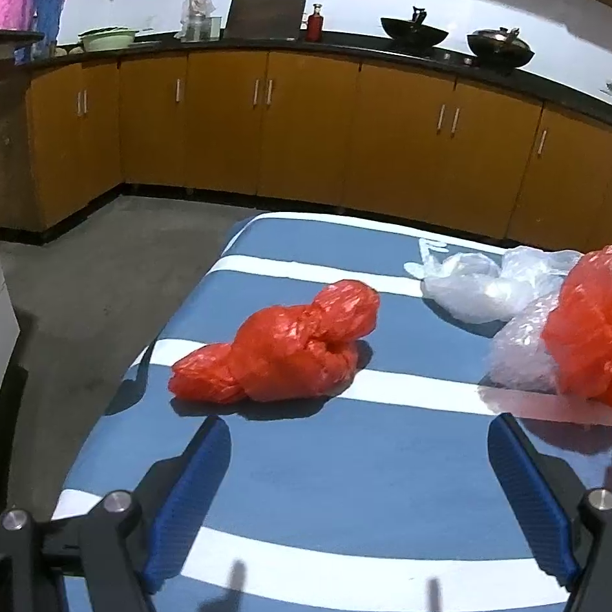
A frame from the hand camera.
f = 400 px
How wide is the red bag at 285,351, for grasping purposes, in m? 0.055
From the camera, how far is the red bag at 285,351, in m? 0.214
